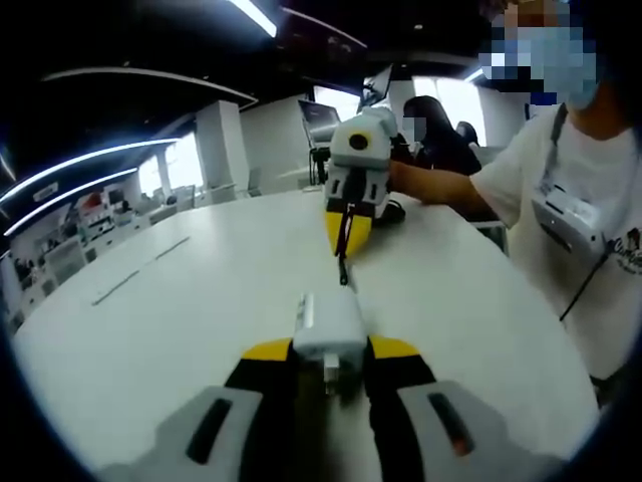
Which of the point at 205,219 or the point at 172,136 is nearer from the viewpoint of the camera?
the point at 205,219

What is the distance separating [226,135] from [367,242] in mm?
4450

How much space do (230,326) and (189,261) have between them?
0.210 meters

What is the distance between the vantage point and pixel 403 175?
35.5 cm

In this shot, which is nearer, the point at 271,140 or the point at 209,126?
the point at 209,126

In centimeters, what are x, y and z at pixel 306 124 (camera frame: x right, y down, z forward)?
(-8.1, -47.9, 77.1)

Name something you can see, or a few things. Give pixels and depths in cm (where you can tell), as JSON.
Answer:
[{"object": "white desk", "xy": [181, 301], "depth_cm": 19.0}, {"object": "white shirt", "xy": [600, 165]}, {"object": "black Type-C cable", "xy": [343, 267]}, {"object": "white charger adapter", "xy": [327, 328], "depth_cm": 9.7}]

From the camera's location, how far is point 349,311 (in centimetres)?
10.8

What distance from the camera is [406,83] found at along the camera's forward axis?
352.1 cm

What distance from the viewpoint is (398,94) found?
367.4 cm

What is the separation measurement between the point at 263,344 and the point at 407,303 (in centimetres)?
11.1

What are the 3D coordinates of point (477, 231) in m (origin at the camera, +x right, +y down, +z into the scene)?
(0.215, -0.013, 0.243)

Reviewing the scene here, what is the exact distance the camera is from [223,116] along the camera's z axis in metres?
3.424

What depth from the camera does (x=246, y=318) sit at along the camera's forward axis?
161 mm

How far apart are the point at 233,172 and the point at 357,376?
14.543 feet

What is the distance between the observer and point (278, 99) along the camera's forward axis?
13.863 ft

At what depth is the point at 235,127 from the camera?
382.2 centimetres

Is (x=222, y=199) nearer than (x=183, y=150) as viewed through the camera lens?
Yes
